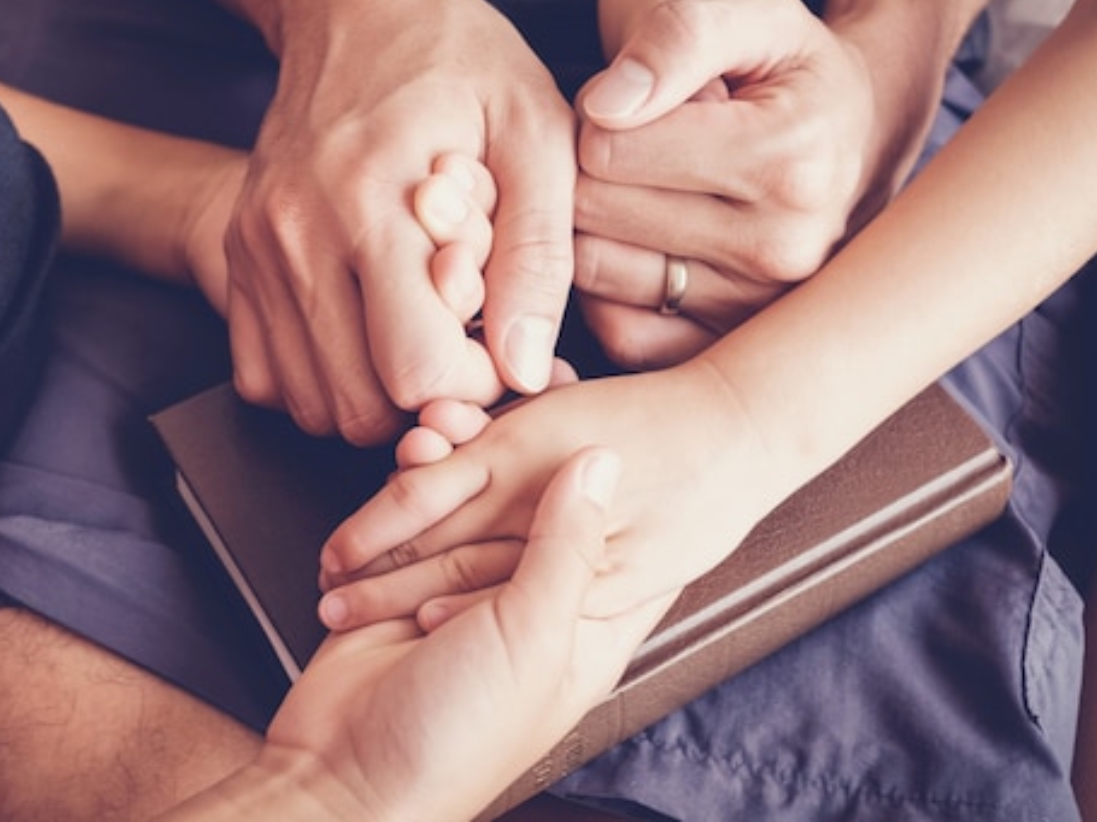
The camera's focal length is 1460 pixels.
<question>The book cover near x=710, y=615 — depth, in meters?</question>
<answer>Its depth is about 0.359m.</answer>
